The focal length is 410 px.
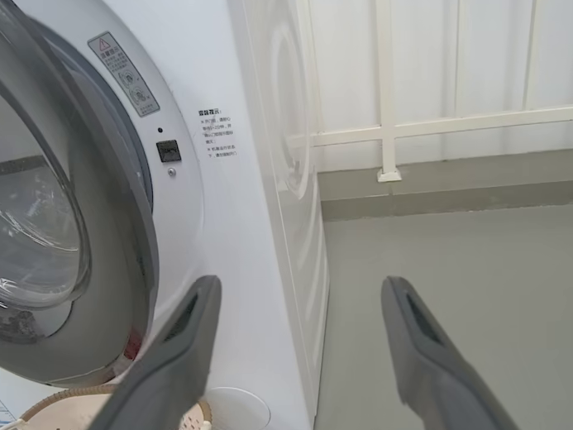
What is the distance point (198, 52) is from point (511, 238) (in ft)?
3.25

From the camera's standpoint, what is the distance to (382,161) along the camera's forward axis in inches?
52.82

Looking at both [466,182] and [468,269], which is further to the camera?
[466,182]

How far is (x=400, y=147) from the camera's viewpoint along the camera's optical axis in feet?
4.80

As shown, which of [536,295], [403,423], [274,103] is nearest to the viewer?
[274,103]

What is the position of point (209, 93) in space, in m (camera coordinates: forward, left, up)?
(0.390, 0.072, 0.111)

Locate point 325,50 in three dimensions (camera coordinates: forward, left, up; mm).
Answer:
(1300, -118, 503)

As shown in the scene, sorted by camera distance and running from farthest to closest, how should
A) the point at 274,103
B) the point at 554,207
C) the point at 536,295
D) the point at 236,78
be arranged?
the point at 554,207
the point at 536,295
the point at 274,103
the point at 236,78

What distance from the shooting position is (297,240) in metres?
0.57

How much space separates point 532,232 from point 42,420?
1.17 m

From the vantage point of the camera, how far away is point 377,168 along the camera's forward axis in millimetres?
1456

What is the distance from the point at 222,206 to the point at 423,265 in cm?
73.1

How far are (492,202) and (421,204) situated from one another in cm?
20.9

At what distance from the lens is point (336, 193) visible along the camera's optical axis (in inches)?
52.38

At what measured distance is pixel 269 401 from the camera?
0.56 m

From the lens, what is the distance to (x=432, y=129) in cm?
130.7

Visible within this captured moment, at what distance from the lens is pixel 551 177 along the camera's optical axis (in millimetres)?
1197

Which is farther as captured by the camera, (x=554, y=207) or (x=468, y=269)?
(x=554, y=207)

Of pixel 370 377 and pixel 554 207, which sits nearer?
pixel 370 377

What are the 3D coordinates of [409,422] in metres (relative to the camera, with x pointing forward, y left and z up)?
(0.605, -0.193, -0.325)

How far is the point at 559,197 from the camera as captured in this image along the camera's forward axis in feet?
3.89

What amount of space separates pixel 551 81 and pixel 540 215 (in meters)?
0.42

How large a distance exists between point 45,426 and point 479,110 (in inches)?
54.02
